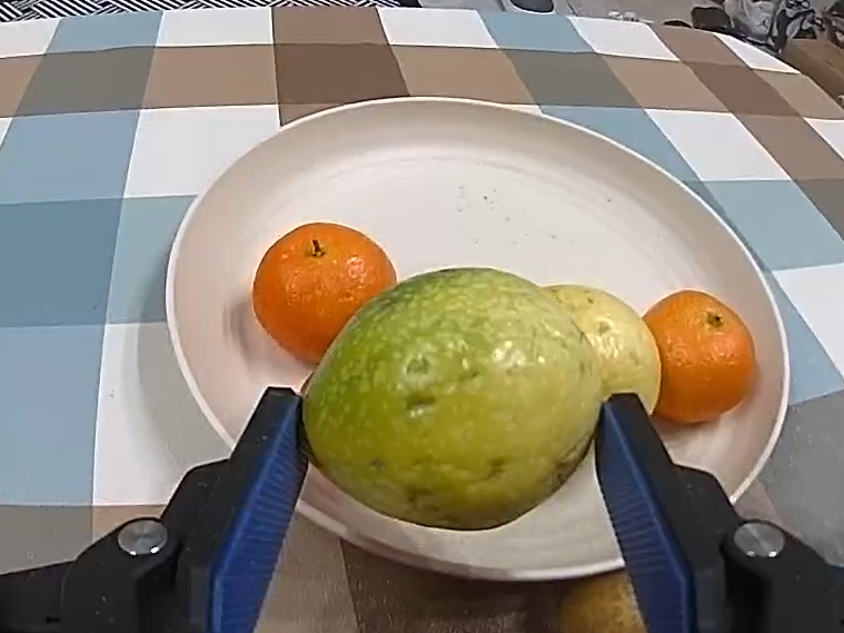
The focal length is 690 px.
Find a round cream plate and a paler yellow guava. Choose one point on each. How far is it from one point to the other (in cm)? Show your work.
Round cream plate: pixel (470, 199), depth ≈ 27.4 cm
Paler yellow guava: pixel (621, 349), depth ≈ 16.3 cm
Difference across the image ≈ 5.4 cm
Depth difference = 27.4 − 16.3 = 11.1 cm
Straight-line distance = √(difference across the image² + depth difference²) = √(5.4² + 11.1²) = 12.3 cm
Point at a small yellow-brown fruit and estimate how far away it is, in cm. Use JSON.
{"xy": [604, 627], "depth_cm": 13.2}
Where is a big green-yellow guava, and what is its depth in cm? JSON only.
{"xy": [454, 399], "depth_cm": 9.9}
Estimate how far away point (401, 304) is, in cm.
11.2
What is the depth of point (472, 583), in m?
0.16
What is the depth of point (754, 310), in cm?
22.4
